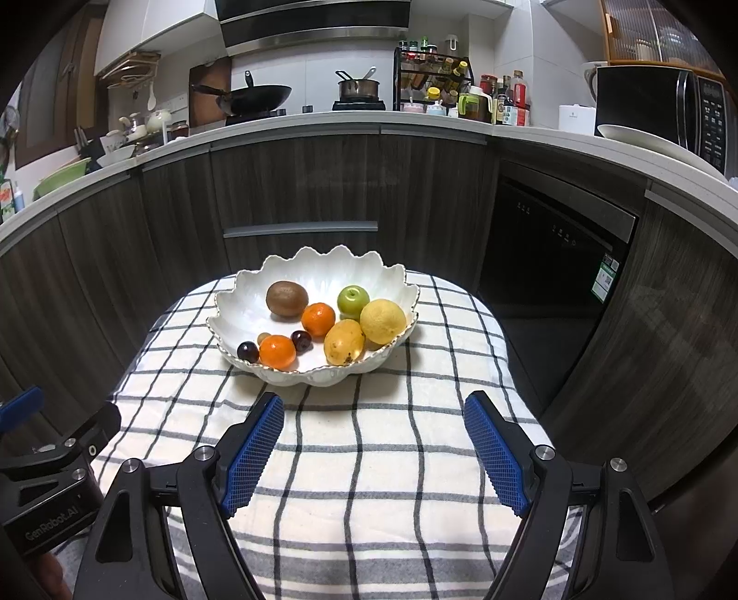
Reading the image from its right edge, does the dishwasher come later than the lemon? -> No.
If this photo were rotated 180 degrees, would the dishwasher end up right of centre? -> No.
